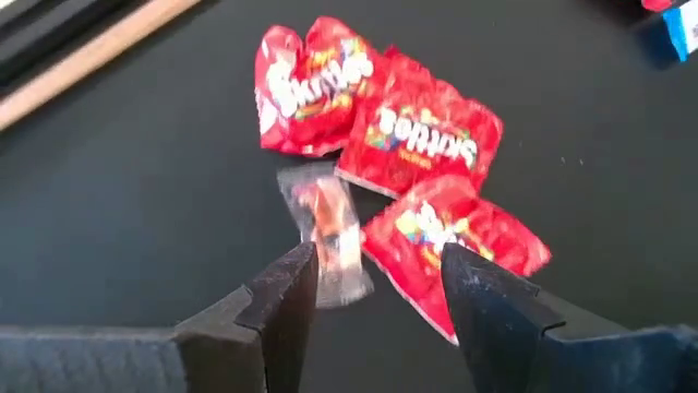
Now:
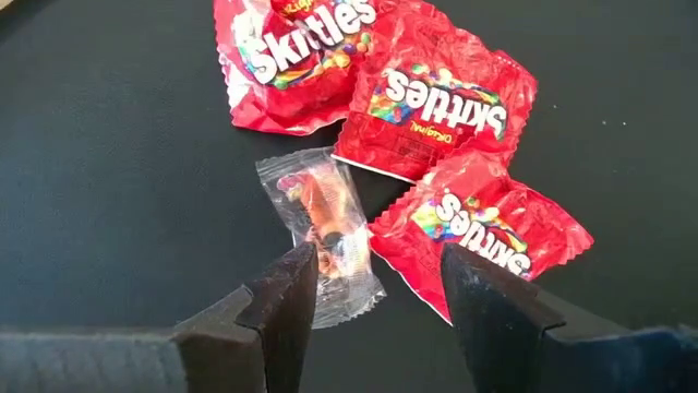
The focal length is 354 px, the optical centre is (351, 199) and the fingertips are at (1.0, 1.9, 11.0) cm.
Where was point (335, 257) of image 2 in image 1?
[333, 253]
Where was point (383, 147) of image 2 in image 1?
[376, 168]
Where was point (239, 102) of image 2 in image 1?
[267, 129]
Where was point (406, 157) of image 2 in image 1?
[394, 177]
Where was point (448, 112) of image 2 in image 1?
[428, 144]
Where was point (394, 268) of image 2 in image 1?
[381, 266]
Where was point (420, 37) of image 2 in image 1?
[407, 86]
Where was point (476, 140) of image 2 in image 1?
[450, 167]
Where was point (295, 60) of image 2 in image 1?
[311, 100]
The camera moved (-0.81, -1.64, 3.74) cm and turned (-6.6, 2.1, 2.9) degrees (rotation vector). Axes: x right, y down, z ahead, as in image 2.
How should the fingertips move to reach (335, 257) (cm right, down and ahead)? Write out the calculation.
Match in image 1: (333, 253)
Lens distortion: small
With the camera's turn undone = (333, 253) rotated by (6.6, -2.1, -2.9) degrees = (322, 213)
Disparity in y = 213 − 257 = -44 px
Pixels from centre = 213 − 199 = 14 px
Depth = (focal length × move down − pixels from centre × move ahead) ÷ disparity = (354 × (-1.64) − 14 × 3.74) ÷ (-44) = (-580.56 − 52.36) ÷ (-44) = -632.92 ÷ (-44) = 14.4 cm
Right of the camera = (x − centre x) × depth ÷ focal length = (335 − 351) × 14.4 ÷ 354 = -0.7 cm
Down from the camera = (y − centre y) × depth ÷ focal length = (257 − 199) × 14.4 ÷ 354 = 2.4 cm
From the fingertips = (right, down, depth) − fingertips = (-0.7, 2.4, 14.4) − (1.0, 1.9, 11.0) = (-1.7, 0.5, 3.4) cm
Between the fingers? no
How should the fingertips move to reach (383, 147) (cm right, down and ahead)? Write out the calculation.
Match in image 1: (376, 168)
Lens distortion: small
With the camera's turn undone = (376, 168) rotated by (6.6, -2.1, -2.9) degrees = (361, 125)
Disparity in x = 361 − 383 = -22 px
Pixels from centre = 361 − 351 = 10 px
Depth = (focal length × move right − pixels from centre × move ahead) ÷ disparity = (354 × (-0.81) − 10 × 3.74) ÷ (-22) = (-286.74 − 37.4) ÷ (-22) = -324.14 ÷ (-22) = 14.7 cm
Right of the camera = (x − centre x) × depth ÷ focal length = (383 − 351) × 14.7 ÷ 354 = 1.3 cm
Down from the camera = (y − centre y) × depth ÷ focal length = (147 − 199) × 14.7 ÷ 354 = -2.2 cm
From the fingertips = (right, down, depth) − fingertips = (1.3, -2.2, 14.7) − (1.0, 1.9, 11.0) = (0.3, -4.1, 3.7) cm
Between the fingers? no
